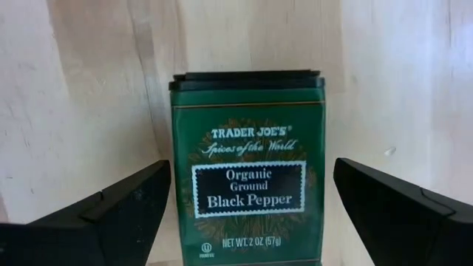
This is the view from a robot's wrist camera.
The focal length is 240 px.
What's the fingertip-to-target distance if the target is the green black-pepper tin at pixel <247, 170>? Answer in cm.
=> About 2.0 centimeters
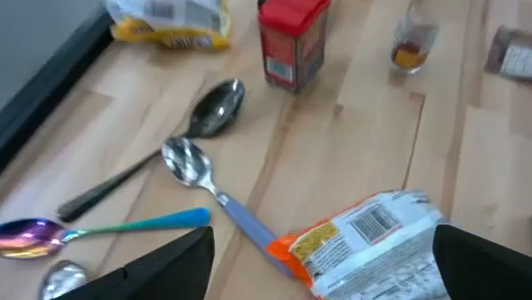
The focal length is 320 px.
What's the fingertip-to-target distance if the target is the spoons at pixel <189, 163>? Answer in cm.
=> About 21.5 centimeters
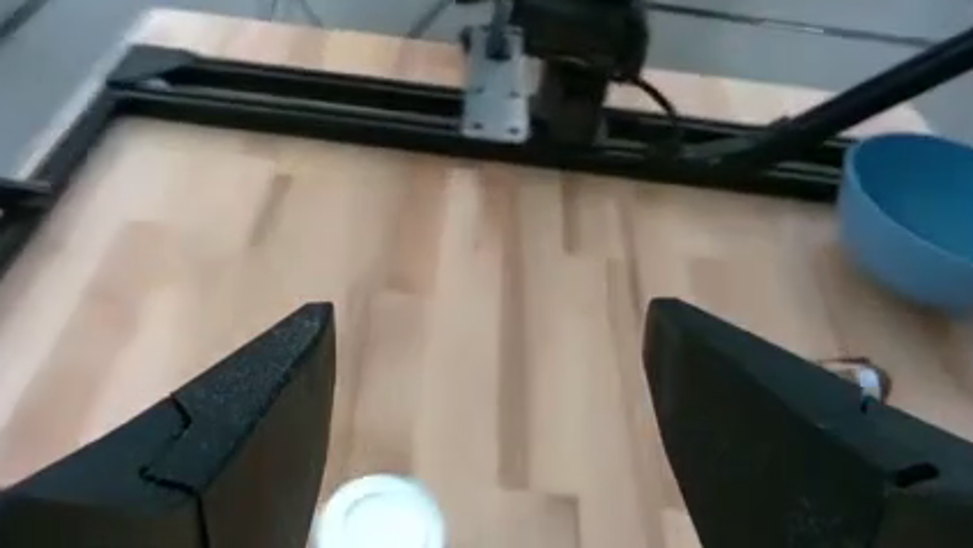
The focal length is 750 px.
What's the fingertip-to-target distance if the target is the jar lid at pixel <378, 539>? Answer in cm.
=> About 17.8 centimeters
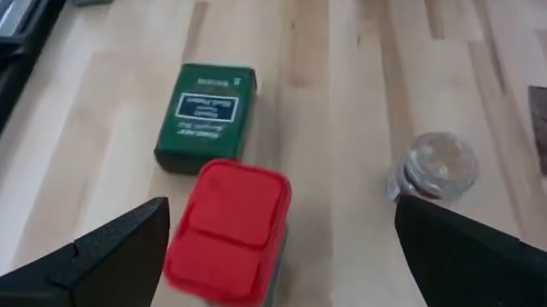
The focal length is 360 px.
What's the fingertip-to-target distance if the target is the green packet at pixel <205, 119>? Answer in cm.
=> About 15.6 centimeters
